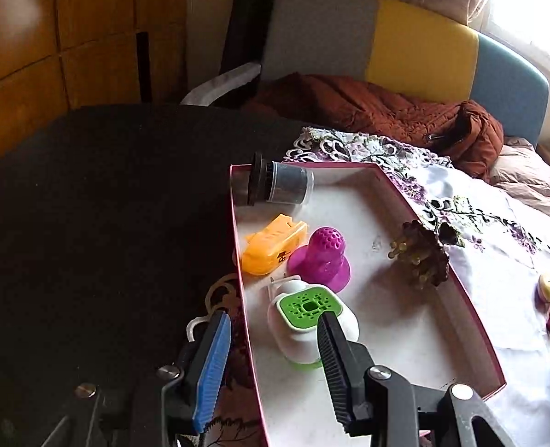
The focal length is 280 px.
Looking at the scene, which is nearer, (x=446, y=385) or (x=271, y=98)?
(x=446, y=385)

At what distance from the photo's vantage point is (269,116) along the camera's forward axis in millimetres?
513

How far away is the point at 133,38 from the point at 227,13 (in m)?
0.491

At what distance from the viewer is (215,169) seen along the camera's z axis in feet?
1.203

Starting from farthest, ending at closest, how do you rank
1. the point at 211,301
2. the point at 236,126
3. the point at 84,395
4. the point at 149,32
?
the point at 149,32
the point at 236,126
the point at 211,301
the point at 84,395

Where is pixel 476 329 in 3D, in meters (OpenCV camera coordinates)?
(0.172, 0.087, 0.183)

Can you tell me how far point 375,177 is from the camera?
34.6 centimetres

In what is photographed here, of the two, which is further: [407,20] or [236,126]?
[407,20]

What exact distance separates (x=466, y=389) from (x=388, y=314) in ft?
0.551

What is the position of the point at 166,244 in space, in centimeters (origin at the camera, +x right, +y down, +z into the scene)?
(-10.7, 1.9, 26.5)

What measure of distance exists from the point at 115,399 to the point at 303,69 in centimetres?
104.4

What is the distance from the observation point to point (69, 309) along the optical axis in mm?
197

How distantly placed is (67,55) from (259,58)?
70.4cm

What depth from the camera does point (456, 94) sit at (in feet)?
2.510

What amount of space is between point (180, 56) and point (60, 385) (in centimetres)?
143.4

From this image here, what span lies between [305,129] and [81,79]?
2.653ft

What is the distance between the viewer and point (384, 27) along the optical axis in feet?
2.459

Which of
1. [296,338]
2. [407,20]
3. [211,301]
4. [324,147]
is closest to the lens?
[296,338]

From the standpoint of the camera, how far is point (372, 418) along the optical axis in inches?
2.35

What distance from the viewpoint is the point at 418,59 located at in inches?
29.91

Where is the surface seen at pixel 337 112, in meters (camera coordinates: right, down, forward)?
(0.156, -0.282, 0.664)

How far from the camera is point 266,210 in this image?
1.005 feet

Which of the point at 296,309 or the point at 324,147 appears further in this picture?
the point at 324,147
